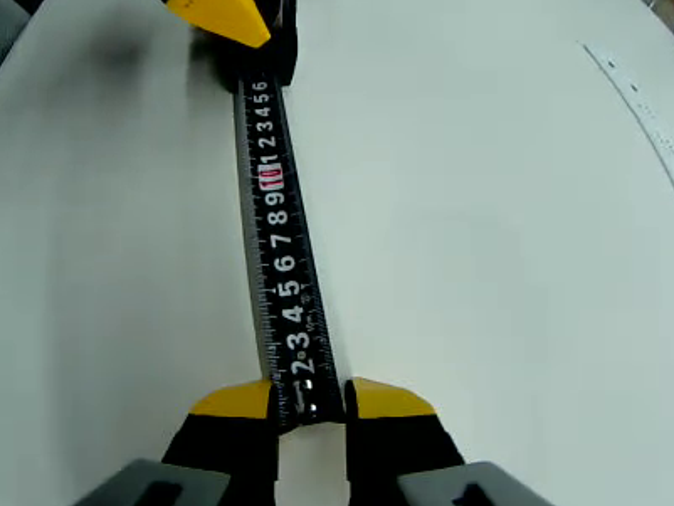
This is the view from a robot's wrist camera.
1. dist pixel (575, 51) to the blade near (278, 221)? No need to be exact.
About 34 cm, straight-line.
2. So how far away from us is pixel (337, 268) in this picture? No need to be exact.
Roughly 15 cm.
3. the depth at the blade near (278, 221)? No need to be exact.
The camera is 13 cm from the blade near (278, 221).
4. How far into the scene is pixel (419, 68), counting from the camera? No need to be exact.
It's roughly 20 cm from the lens.
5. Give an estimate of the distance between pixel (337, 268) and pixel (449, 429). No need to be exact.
Around 8 cm.
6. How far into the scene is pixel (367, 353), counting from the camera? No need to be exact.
14 cm or so.
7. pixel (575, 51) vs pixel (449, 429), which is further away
Pixel (575, 51), by depth.
